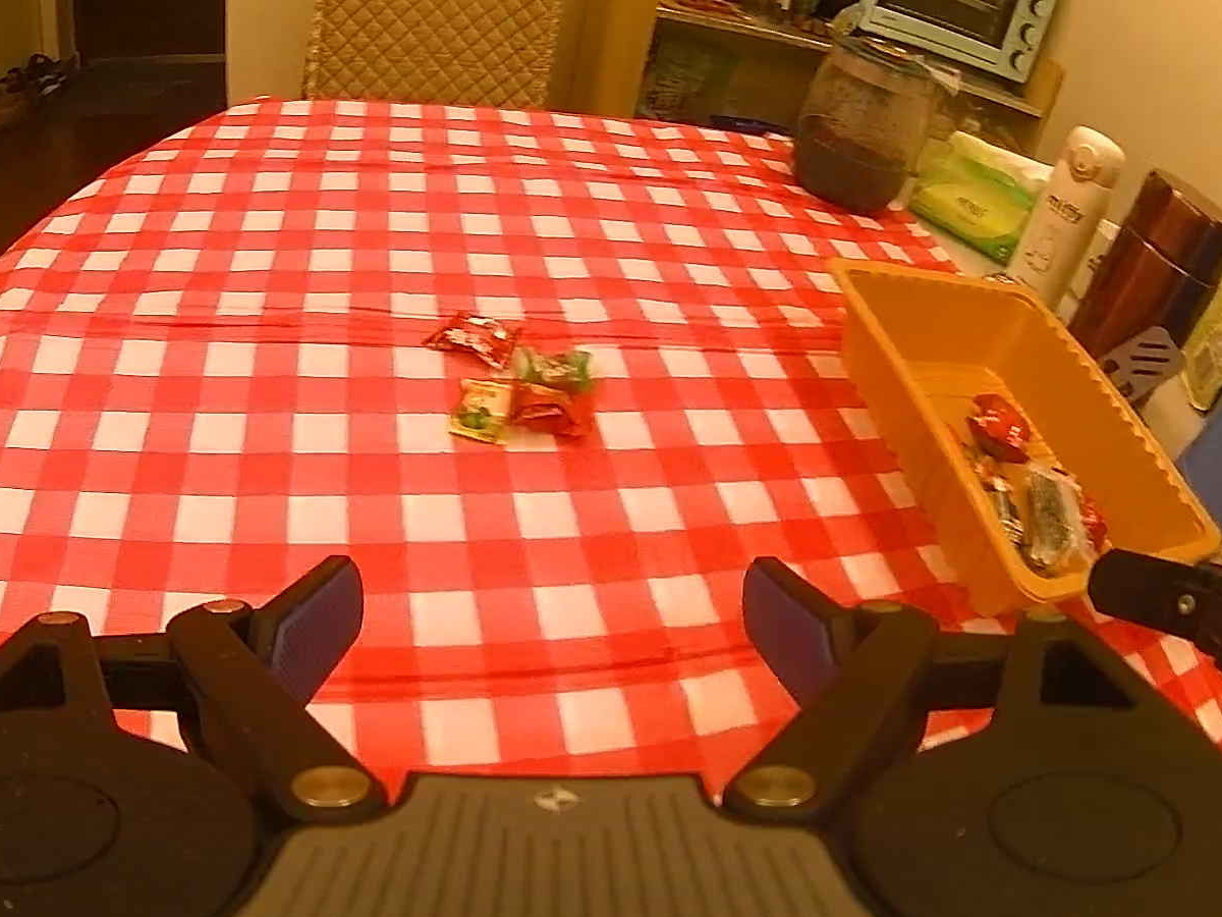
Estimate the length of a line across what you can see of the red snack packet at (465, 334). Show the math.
Real size ≈ 4.5 cm
Endpoints: (441, 326), (511, 350)
Size in the image = sqrt((511 - 441)^2 + (350 - 326)^2) = 74 px
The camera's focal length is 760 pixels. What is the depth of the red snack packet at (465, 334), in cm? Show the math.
Distance = focal length * real size / size in the image = 760 * 4.5 / 74 = 46.2 cm
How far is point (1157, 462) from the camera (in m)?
0.390
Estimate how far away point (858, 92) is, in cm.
64.9
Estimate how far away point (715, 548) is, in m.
0.370
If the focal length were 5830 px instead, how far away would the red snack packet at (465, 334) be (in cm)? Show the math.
Distance = focal length * real size / size in the image = 5830 * 4.5 / 74 = 354.5 cm
